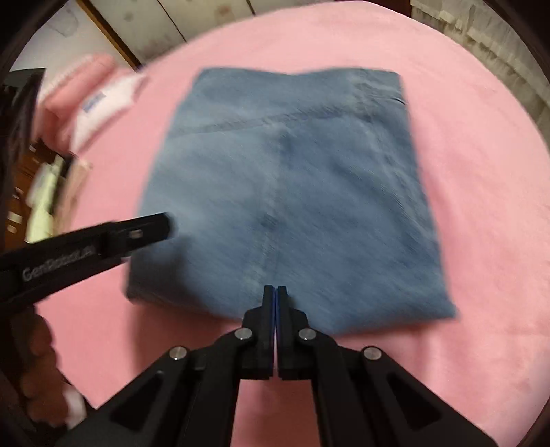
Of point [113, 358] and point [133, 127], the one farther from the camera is point [133, 127].
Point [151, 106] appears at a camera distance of 43.4 cm.
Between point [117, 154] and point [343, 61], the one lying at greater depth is point [117, 154].
